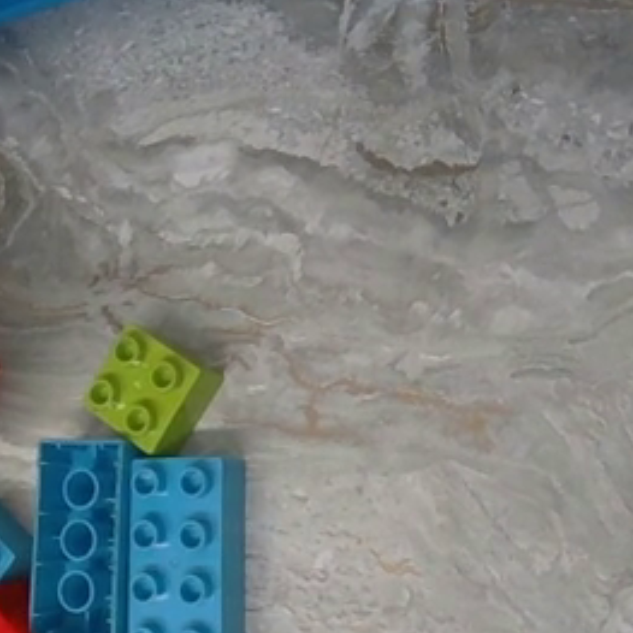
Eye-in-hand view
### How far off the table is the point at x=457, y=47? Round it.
Around 0in.

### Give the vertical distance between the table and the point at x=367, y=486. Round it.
Around 0in.

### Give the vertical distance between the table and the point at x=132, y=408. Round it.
Around 1in.

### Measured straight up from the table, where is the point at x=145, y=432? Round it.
Around 1in.

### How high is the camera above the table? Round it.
Around 11in.

